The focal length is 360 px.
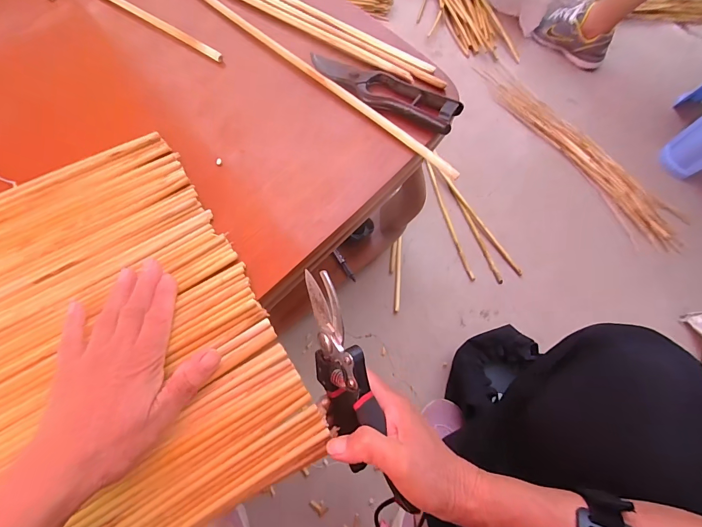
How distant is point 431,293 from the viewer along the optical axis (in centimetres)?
75.7

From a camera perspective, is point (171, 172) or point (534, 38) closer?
point (171, 172)

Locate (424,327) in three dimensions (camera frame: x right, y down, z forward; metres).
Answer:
(0.148, 0.130, 0.729)

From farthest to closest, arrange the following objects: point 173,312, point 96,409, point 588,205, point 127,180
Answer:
point 588,205
point 127,180
point 173,312
point 96,409

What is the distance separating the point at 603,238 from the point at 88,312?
3.346ft

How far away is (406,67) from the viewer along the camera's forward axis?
17.55 inches

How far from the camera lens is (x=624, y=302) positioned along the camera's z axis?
83.2 cm

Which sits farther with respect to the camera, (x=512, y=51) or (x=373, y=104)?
(x=512, y=51)

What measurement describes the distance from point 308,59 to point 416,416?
16.53 inches

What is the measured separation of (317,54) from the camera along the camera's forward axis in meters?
0.451

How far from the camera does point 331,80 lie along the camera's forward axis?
0.434 metres

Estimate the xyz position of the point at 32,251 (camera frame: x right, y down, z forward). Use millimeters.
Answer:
(-310, -11, 350)

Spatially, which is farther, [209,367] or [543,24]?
[543,24]

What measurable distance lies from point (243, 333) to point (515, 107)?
98.3 cm

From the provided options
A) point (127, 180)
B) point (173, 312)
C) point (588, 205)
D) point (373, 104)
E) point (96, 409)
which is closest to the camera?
point (96, 409)

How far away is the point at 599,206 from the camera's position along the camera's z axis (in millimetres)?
901

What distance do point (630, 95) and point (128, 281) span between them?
1262mm

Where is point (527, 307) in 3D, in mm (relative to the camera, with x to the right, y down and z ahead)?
(380, 96, 783)

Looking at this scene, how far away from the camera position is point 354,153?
409 millimetres

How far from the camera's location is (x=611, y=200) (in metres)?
0.897

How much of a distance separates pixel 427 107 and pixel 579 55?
935mm

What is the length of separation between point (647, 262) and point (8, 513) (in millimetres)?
1129

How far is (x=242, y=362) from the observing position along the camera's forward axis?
30.3 centimetres
